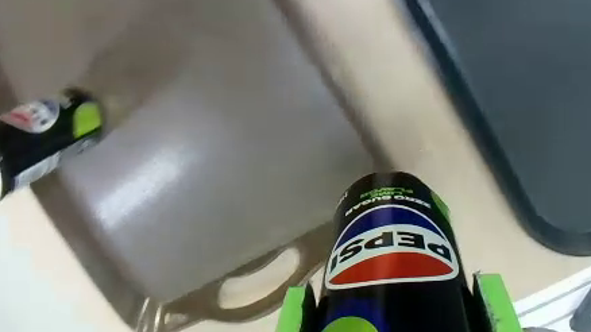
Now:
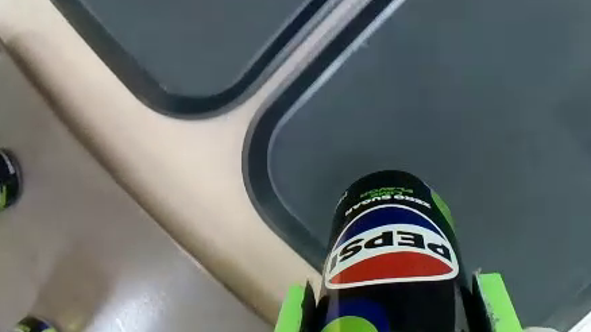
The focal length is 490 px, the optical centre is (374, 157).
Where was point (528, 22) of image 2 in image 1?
out of view
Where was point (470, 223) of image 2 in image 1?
out of view
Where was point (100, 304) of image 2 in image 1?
[163, 82]
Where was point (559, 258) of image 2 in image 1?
out of view
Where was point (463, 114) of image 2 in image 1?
out of view
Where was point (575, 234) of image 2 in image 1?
out of view
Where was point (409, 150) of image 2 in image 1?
out of view
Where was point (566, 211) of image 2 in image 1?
out of view
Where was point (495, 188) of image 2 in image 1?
out of view
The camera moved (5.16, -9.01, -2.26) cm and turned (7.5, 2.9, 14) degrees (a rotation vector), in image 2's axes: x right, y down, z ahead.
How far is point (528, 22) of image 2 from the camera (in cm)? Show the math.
Match in image 1: out of view, so can't triangulate
Estimated depth ≈ 29.1 cm
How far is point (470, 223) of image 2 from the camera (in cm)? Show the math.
Match in image 1: out of view, so can't triangulate
Estimated depth ≈ 32.2 cm
